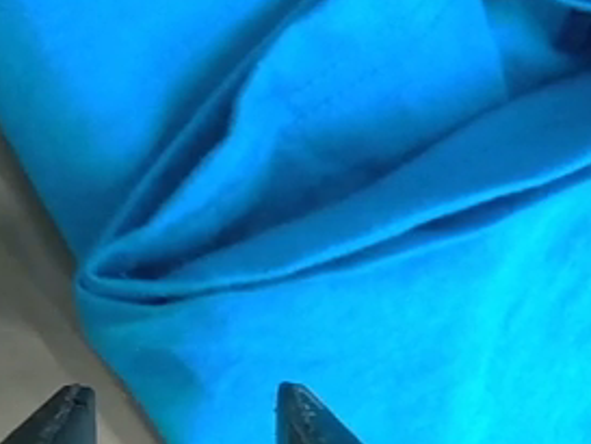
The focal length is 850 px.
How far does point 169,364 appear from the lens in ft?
0.50

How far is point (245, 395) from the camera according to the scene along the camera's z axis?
0.17 metres

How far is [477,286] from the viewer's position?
0.641 ft

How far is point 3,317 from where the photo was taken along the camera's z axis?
145 millimetres

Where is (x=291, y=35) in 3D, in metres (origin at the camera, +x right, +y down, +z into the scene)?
(-0.001, -0.032, 0.149)

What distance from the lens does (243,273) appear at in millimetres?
146

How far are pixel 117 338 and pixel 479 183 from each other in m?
0.08

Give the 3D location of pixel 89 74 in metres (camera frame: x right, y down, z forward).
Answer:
(-0.032, -0.023, 0.130)

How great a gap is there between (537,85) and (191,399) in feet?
0.34

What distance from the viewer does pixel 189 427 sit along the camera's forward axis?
161 millimetres

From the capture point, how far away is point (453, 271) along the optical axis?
189 millimetres

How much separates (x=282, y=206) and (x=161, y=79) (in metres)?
0.04

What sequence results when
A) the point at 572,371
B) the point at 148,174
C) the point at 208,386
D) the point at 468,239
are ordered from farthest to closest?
1. the point at 572,371
2. the point at 468,239
3. the point at 208,386
4. the point at 148,174

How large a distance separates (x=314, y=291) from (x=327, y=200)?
18mm

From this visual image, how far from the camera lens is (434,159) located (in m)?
0.17

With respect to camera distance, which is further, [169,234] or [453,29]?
[453,29]

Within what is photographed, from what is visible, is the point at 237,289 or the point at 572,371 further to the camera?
the point at 572,371

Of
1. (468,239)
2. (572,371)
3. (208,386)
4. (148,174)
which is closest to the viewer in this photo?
(148,174)

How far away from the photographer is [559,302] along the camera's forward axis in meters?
0.24

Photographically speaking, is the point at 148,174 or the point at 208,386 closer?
the point at 148,174

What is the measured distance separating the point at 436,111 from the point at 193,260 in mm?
61

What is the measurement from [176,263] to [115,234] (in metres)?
0.01

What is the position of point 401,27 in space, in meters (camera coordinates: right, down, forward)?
(0.019, -0.036, 0.164)
